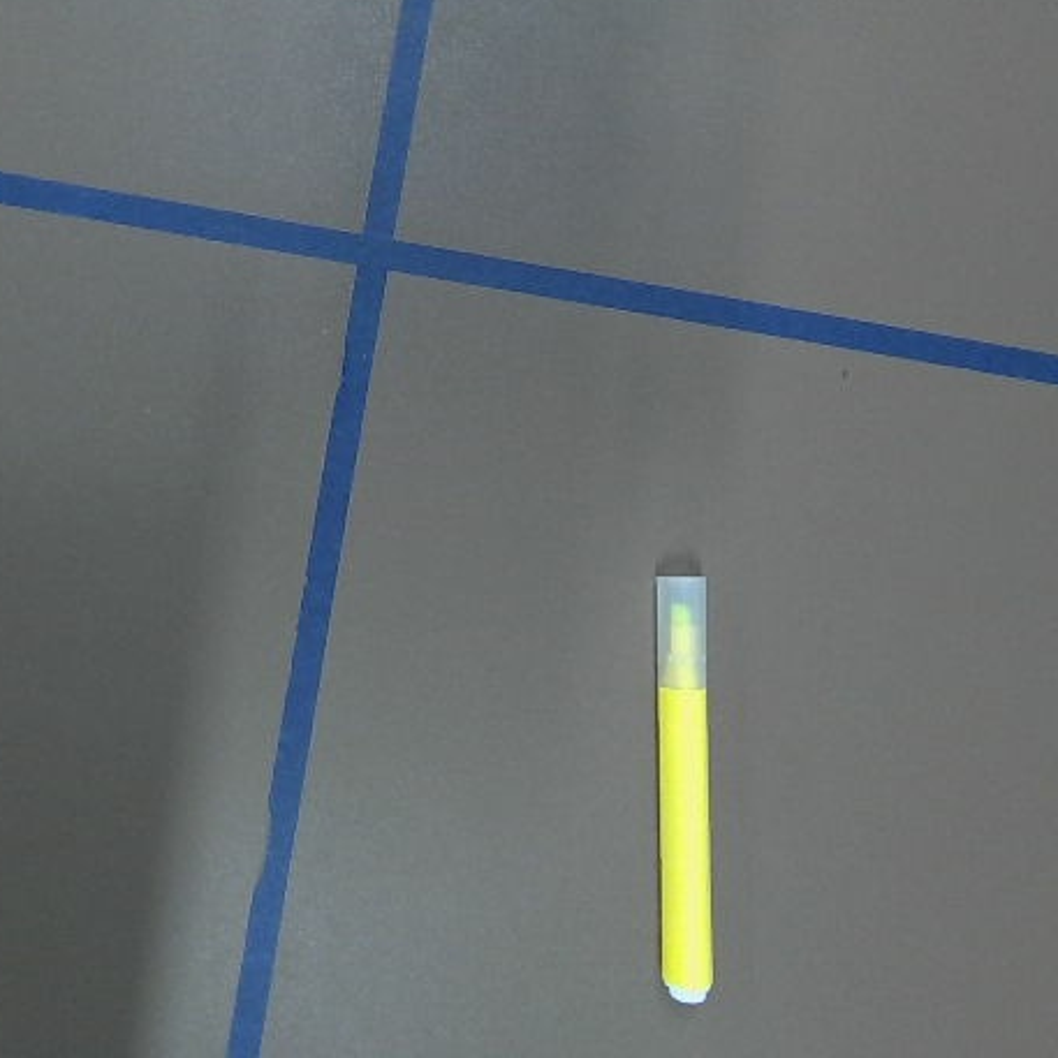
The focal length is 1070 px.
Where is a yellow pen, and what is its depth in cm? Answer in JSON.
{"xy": [684, 790], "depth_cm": 34.5}
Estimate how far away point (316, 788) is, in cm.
34.2
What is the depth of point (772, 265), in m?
0.357
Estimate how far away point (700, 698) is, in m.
0.346
